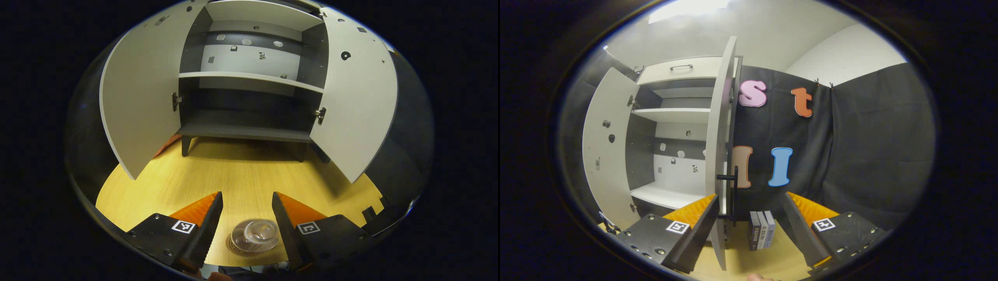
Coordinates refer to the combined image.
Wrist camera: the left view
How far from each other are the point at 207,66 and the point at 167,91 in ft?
1.17

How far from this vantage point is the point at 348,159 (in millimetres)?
212

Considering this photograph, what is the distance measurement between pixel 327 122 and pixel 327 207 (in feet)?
0.92

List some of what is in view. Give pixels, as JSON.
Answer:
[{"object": "round brown coaster", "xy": [232, 246]}]

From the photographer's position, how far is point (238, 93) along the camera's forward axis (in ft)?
1.74

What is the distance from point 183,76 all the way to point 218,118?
210 millimetres

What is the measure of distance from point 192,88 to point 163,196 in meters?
0.44

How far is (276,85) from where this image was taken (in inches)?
20.59

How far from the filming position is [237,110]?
21.28 inches

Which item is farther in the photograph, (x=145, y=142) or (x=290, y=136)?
(x=290, y=136)

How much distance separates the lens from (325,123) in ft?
0.99

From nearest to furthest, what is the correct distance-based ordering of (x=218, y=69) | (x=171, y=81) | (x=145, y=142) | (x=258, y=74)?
(x=145, y=142) → (x=171, y=81) → (x=258, y=74) → (x=218, y=69)

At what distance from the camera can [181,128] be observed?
341mm

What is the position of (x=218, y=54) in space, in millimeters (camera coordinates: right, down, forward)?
(-147, -466, 430)

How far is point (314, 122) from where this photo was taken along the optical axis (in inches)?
14.62

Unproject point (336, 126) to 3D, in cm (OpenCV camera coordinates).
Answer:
(22.4, -4.9, 25.9)

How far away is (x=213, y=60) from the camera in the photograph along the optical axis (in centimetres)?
44.9

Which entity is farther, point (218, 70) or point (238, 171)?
point (218, 70)
